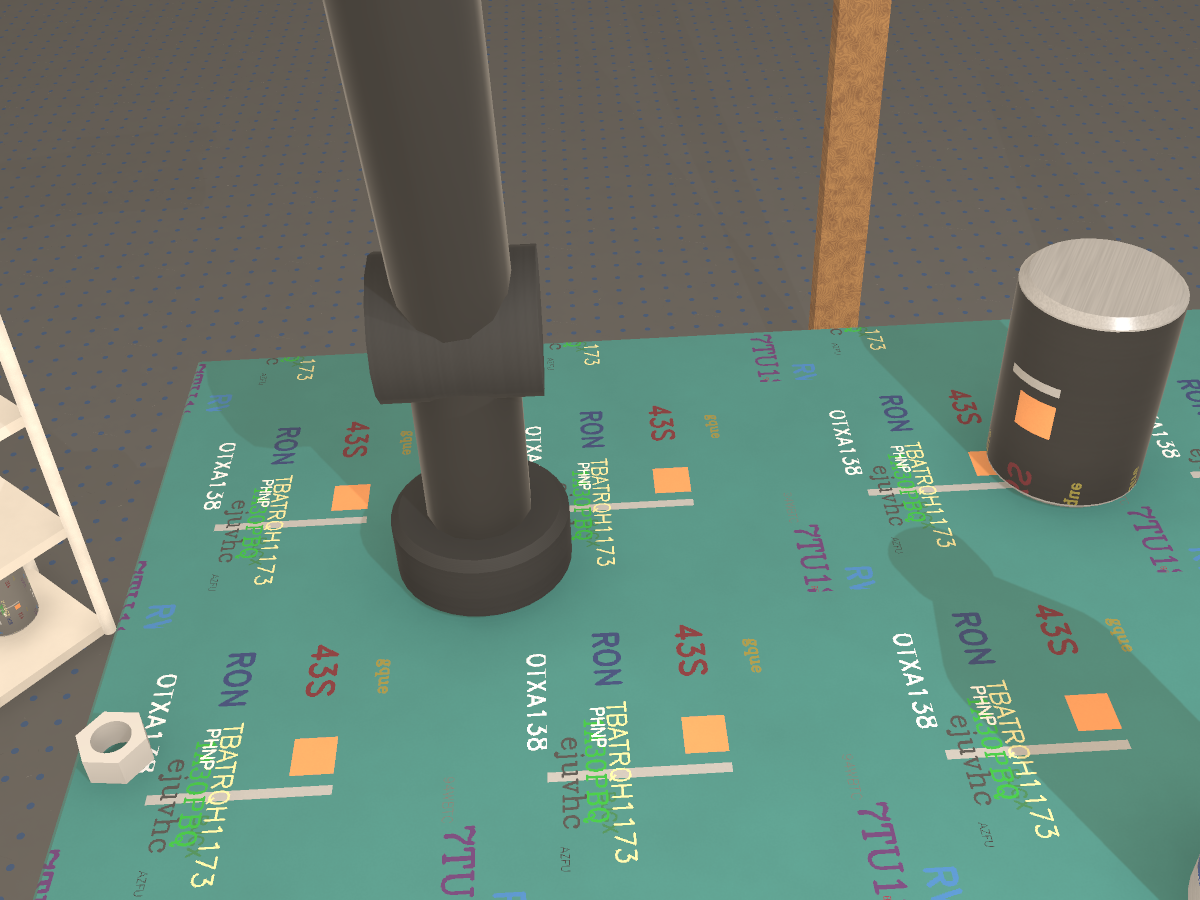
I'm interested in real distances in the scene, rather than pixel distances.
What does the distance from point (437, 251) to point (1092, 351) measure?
0.976ft

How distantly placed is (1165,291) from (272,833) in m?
0.442

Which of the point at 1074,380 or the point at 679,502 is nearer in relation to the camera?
the point at 1074,380

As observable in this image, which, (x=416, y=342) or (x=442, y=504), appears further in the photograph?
(x=442, y=504)

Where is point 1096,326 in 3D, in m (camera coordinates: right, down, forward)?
(0.215, -0.053, 0.596)

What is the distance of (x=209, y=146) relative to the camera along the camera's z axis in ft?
8.897

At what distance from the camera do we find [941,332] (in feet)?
2.561

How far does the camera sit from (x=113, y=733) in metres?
0.567

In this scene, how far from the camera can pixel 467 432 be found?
0.570 m

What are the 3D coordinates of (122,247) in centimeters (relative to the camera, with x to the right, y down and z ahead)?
(-84.0, -35.6, 242.2)

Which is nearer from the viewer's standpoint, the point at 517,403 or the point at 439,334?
the point at 439,334

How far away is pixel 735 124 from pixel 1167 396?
6.811ft

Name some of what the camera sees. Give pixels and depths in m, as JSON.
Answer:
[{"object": "can", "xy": [1084, 370], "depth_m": 0.610}]

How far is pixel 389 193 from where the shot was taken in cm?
46.7

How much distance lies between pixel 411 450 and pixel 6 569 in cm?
101.6

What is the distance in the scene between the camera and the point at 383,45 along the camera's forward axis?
40.8 cm

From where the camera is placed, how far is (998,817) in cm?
53.0

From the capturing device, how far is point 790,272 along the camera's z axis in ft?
7.508
